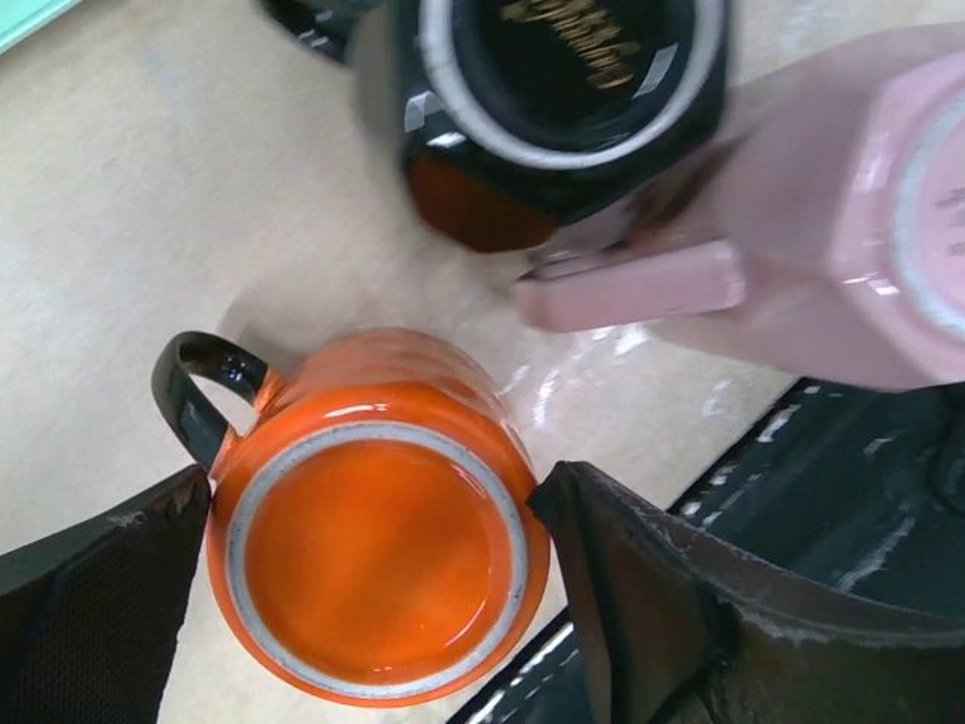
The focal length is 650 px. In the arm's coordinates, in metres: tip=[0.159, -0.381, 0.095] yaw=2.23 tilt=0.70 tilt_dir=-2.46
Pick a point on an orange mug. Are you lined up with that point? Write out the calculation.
Orange mug: pixel (373, 560)
Where the gripper would land, going straight down: (392, 477)
Error right in the picture ≈ -0.004 m
Error up in the picture ≈ -0.017 m
Picture right, in the arm's axes = (cos(yaw), sin(yaw)) = (cos(2.23), sin(2.23)) = (-0.612, 0.790)
Picture up, in the arm's axes = (-sin(yaw), cos(yaw)) = (-0.790, -0.612)
Move = error right · picture right + error up · picture up = -0.004 · (-0.612, 0.790) + (-0.017) · (-0.790, -0.612) = (0.016, 0.007) m
Target = tip + move = (0.159, -0.381) + (0.016, 0.007) = (0.175, -0.374) m
Length of the move = √(0.016² + 0.007²) = 0.017 m
Lined up (within 0.02 m)? 0.017 < 0.02, so yes
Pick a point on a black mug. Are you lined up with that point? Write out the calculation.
Black mug: pixel (563, 91)
Where the gripper would land, going straight down: (392, 477)
Error right in the picture ≈ 0.030 m
Error up in the picture ≈ 0.075 m
Picture right, in the arm's axes = (cos(yaw), sin(yaw)) = (cos(2.23), sin(2.23)) = (-0.612, 0.790)
Picture up, in the arm's axes = (-sin(yaw), cos(yaw)) = (-0.790, -0.612)
Move = error right · picture right + error up · picture up = 0.030 · (-0.612, 0.790) + 0.075 · (-0.790, -0.612) = (-0.078, -0.022) m
Target = tip + move = (0.159, -0.381) + (-0.078, -0.022) = (0.081, -0.403) m
Length of the move = √((-0.078)² + (-0.022)²) = 0.081 m
Lined up (within 0.02 m)? 0.081 ≥ 0.02, so no
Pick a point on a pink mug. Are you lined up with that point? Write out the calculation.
Pink mug: pixel (894, 198)
Where the gripper would land, going straight down: (392, 477)
Error right in the picture ≈ 0.087 m
Error up in the picture ≈ 0.059 m
Picture right, in the arm's axes = (cos(yaw), sin(yaw)) = (cos(2.23), sin(2.23)) = (-0.612, 0.790)
Picture up, in the arm's axes = (-sin(yaw), cos(yaw)) = (-0.790, -0.612)
Move = error right · picture right + error up · picture up = 0.087 · (-0.612, 0.790) + 0.059 · (-0.790, -0.612) = (-0.100, 0.033) m
Target = tip + move = (0.159, -0.381) + (-0.100, 0.033) = (0.059, -0.348) m
Length of the move = √((-0.100)² + 0.033²) = 0.105 m
Lined up (within 0.02 m)? 0.105 ≥ 0.02, so no
